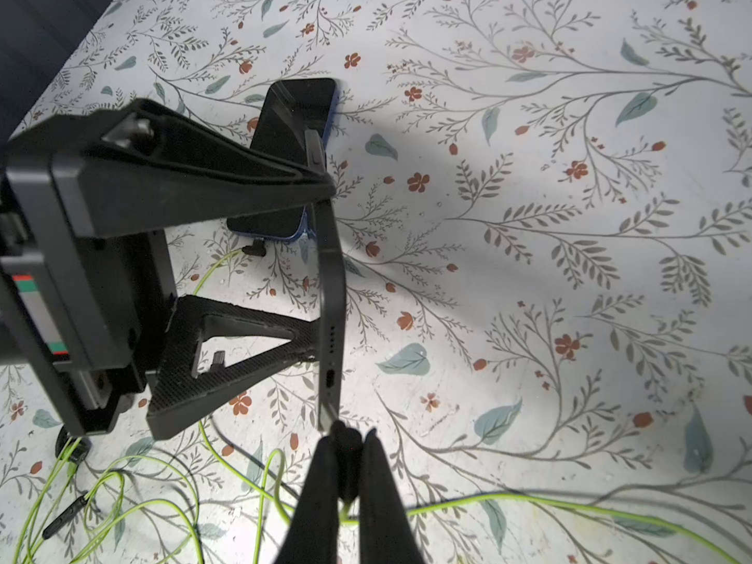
**Question:** Estimate the straight-line distance from the gripper tips to the black phone at <298, 108>.
[A] 0.422 meters
[B] 0.189 meters
[C] 0.126 meters
[D] 0.282 meters
**Answer:** D

